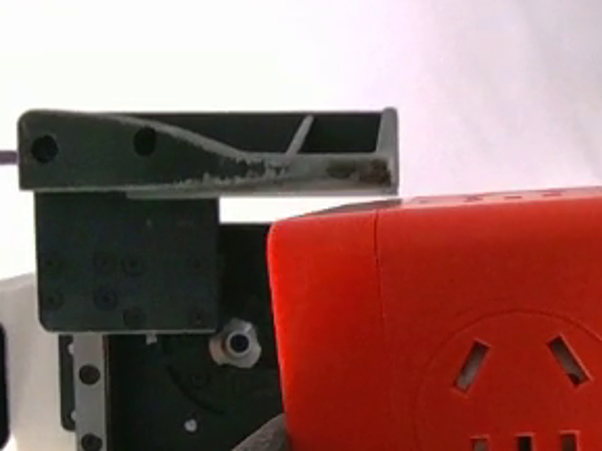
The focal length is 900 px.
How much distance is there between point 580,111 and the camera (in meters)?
0.751

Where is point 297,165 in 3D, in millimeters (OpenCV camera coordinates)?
(0, -13, 201)

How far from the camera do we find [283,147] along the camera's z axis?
0.827 feet

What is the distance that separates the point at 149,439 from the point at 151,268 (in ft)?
0.180

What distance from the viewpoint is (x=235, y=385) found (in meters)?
0.274

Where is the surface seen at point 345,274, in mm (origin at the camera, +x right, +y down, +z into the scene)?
(7, 7, 126)

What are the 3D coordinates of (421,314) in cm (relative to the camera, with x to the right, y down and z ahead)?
(1.7, 1.2, 12.3)

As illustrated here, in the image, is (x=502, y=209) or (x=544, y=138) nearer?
(x=502, y=209)

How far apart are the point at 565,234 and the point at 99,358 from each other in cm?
18.7

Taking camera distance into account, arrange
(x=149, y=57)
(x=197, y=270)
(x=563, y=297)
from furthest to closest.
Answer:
(x=149, y=57)
(x=197, y=270)
(x=563, y=297)

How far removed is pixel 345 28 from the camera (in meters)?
0.735

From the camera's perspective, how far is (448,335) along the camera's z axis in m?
0.122

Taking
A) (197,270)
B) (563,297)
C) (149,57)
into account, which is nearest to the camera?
(563,297)

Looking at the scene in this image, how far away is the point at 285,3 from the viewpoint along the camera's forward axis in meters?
0.729

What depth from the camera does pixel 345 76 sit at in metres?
0.753

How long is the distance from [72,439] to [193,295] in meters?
0.065

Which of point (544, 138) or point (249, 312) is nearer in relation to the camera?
point (249, 312)

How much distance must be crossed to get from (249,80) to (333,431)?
25.64 inches

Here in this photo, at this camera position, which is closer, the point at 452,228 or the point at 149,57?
the point at 452,228

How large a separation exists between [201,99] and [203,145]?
0.554 meters

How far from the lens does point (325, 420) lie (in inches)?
5.02

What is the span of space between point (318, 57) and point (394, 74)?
6.1 cm

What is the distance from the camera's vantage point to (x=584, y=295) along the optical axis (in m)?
0.118
